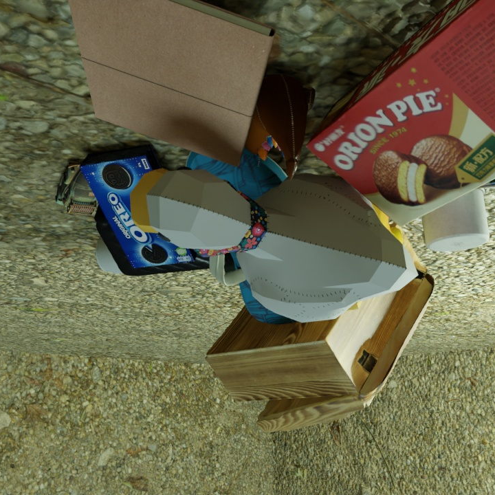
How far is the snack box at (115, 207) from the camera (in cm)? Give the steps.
Opposite edges: (112, 150), (165, 266)
Actual size across the view ≈ 14.4 cm
Apparent size = √((165 − 112)² + (266 − 150)²) = 128 px
Focal length ≈ 630 px
Distance from the camera = focal length × actual size / apparent size = 630 × 14.4 / 128 = 70.9 cm
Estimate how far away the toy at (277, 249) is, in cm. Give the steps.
Opposite edges: (139, 227), (396, 236)
Actual size across the view ≈ 23.8 cm
Apparent size = √((396 − 139)² + (236 − 227)²) = 257 px
Distance from the camera = focal length × actual size / apparent size = 630 × 23.8 / 257 = 58.3 cm
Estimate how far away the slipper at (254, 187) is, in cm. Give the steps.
Opposite edges: (204, 155), (276, 324)
Actual size across the view ≈ 21.3 cm
Apparent size = √((276 − 204)² + (324 − 155)²) = 184 px
Distance from the camera = focal length × actual size / apparent size = 630 × 21.3 / 184 = 72.9 cm
